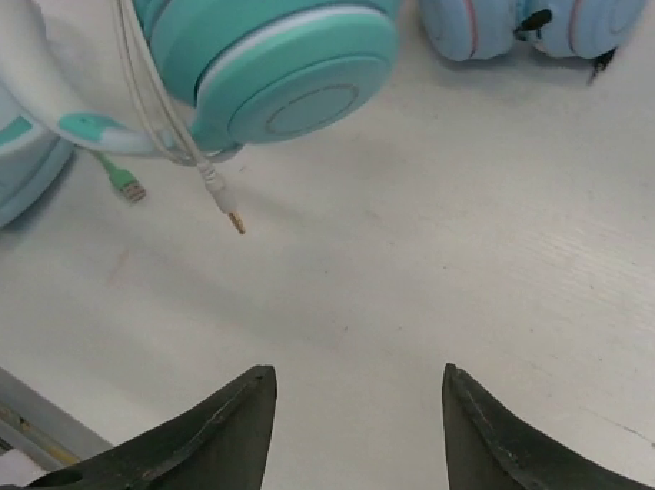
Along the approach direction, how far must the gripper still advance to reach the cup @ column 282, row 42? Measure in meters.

Close to 0.073 meters.

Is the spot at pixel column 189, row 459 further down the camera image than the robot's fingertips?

Yes.

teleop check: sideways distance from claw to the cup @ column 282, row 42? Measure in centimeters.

2.1 centimeters left, approximately.

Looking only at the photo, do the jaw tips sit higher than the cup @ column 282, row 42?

No.

